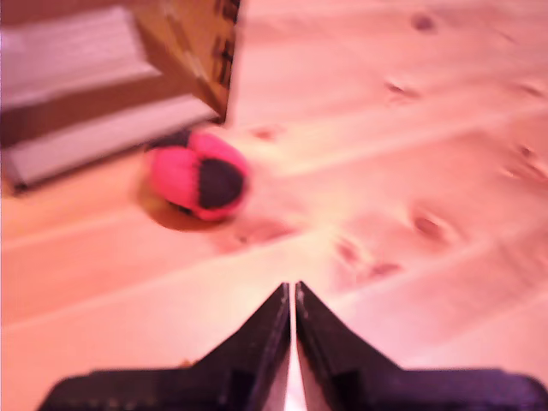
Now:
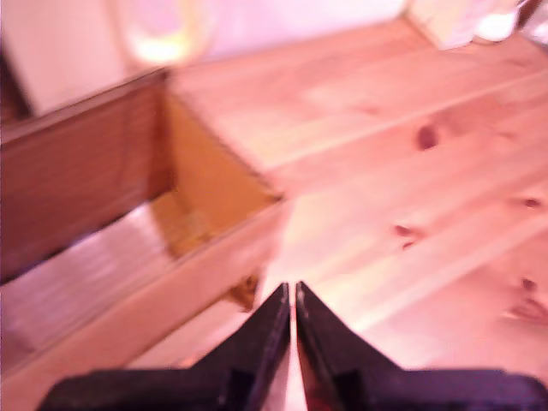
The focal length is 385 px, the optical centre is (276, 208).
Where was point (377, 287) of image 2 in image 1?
[379, 132]
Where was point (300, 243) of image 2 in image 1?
[299, 84]
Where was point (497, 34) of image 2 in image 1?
out of view
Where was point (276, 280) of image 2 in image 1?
[269, 108]
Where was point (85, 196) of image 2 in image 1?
out of view
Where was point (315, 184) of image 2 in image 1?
[320, 41]
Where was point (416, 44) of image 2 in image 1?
out of view
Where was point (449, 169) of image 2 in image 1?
[462, 54]
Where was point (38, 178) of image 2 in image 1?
out of view
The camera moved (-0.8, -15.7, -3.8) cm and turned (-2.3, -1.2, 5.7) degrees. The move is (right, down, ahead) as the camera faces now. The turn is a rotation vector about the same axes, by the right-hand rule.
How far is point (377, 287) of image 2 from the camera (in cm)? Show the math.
Same point in image 1: (379, 132)
Lens distortion: small
With the camera's turn undone = (379, 132) rotated by (2.3, 1.2, -5.7) degrees = (380, 105)
Parallax in y = 105 - 287 = -182 px
Pixels from centre = 105 - 208 = -103 px
Depth = (focal length * move down - pixels from centre * move ahead) / parallax = (385 * (-15.7) - (-103) * (-3.8)) / (-182) = (-6044.5 - 391.4) / (-182) = -6435.9 / (-182) = 35.4 cm
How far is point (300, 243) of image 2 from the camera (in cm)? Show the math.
Same point in image 1: (299, 84)
Lens distortion: small
With the camera's turn undone = (299, 84) rotated by (2.3, 1.2, -5.7) degrees = (294, 64)
Parallax in y = 64 - 243 = -179 px
Pixels from centre = 64 - 208 = -144 px
Depth = (focal length * move down - pixels from centre * move ahead) / parallax = (385 * (-15.7) - (-144) * (-3.8)) / (-179) = (-6044.5 - 547.2) / (-179) = -6591.7 / (-179) = 36.8 cm
